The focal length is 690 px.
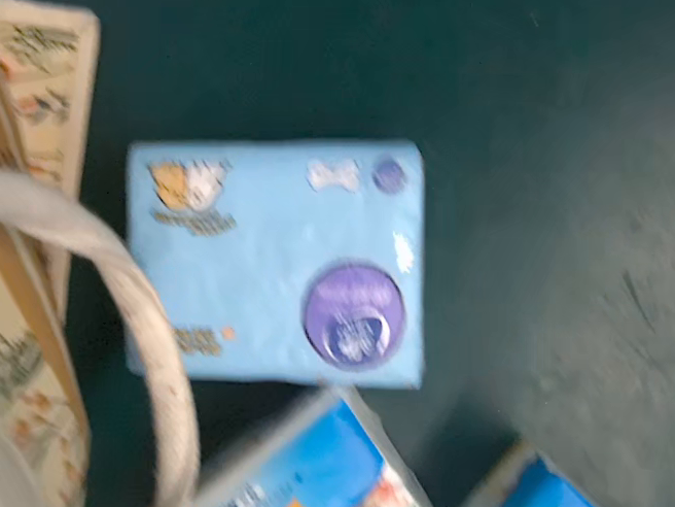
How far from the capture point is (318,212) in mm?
314

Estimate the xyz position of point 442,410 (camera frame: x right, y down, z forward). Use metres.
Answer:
(0.053, 0.075, 0.375)

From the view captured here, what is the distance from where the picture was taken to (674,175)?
370 millimetres

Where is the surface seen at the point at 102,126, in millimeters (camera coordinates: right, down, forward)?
(-131, -66, 369)

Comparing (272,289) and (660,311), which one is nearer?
(272,289)

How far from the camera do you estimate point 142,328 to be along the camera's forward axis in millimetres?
243

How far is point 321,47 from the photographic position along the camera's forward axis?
36.6 cm

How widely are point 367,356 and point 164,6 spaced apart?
0.21 m

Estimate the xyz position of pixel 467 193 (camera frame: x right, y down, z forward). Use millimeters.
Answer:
(67, -31, 370)

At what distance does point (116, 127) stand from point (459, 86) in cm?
18.7

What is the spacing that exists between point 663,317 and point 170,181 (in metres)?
0.26

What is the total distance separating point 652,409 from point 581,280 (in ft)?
0.23

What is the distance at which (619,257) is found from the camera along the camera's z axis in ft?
1.22

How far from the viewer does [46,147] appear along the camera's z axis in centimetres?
35.8

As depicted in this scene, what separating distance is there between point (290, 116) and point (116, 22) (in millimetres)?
109

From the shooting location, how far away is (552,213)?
371 millimetres

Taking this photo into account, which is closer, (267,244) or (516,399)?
(267,244)

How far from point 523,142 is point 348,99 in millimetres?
94

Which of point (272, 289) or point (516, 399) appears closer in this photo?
point (272, 289)

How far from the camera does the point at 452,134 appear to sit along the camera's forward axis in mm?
369

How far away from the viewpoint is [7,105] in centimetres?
29.2
